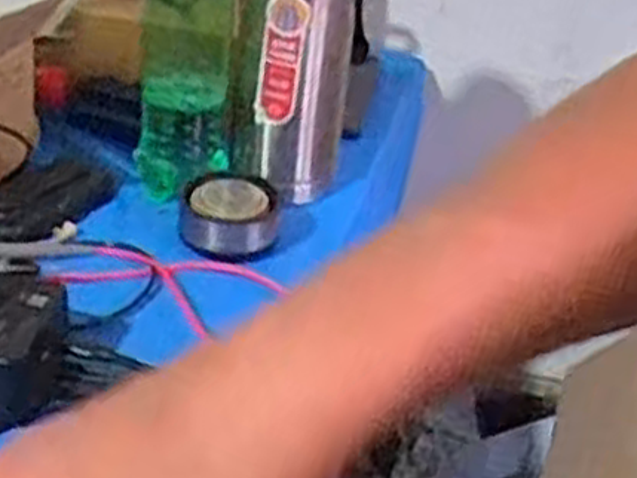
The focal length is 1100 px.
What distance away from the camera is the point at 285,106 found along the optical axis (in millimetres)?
739

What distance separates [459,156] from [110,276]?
46.1cm

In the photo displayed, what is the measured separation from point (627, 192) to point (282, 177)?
0.491 meters

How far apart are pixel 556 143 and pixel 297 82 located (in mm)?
454

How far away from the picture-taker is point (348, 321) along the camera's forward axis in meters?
0.256

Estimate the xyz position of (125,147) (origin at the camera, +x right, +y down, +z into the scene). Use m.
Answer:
(-0.148, -0.070, 0.834)

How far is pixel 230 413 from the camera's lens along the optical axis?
0.253 meters

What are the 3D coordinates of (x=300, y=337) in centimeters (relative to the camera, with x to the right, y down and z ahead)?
(-0.4, 2.3, 25.7)

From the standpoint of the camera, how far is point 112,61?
80.7 cm

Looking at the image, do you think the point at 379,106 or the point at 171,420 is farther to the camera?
the point at 379,106

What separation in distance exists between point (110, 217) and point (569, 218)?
494 mm

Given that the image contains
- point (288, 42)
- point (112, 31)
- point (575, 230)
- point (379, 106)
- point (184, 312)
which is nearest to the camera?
point (575, 230)

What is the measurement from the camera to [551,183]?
0.934ft

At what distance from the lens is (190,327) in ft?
2.087

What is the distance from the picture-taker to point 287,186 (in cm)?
77.2

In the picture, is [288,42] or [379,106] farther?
[379,106]

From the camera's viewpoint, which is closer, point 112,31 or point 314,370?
point 314,370

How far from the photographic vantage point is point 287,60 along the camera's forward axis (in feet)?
2.358

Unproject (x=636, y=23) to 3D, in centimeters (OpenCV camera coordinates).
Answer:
(31.2, -21.3, 109.2)

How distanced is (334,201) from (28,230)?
0.223 metres

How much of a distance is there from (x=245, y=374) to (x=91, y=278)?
0.427m

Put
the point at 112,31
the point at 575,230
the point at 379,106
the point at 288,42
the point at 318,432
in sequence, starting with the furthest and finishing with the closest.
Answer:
the point at 379,106 → the point at 112,31 → the point at 288,42 → the point at 575,230 → the point at 318,432

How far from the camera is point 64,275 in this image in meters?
0.660
